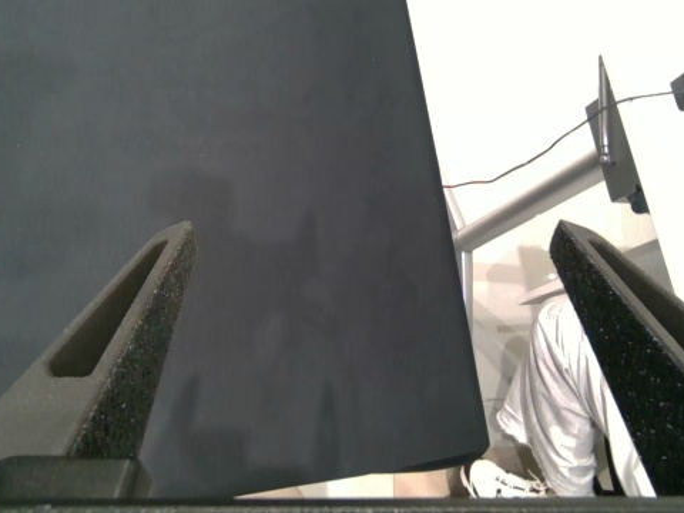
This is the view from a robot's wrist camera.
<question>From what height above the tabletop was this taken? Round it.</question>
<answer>36 cm</answer>
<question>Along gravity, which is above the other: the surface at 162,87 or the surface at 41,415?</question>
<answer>the surface at 41,415</answer>
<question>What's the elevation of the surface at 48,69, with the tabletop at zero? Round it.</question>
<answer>0 cm</answer>
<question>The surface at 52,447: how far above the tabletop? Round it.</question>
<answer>28 cm</answer>
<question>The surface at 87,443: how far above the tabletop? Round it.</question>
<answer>28 cm</answer>
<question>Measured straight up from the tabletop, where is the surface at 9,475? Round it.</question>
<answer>29 cm</answer>
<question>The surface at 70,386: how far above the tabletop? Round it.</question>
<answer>28 cm</answer>
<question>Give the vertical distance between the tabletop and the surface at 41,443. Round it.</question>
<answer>28 cm</answer>
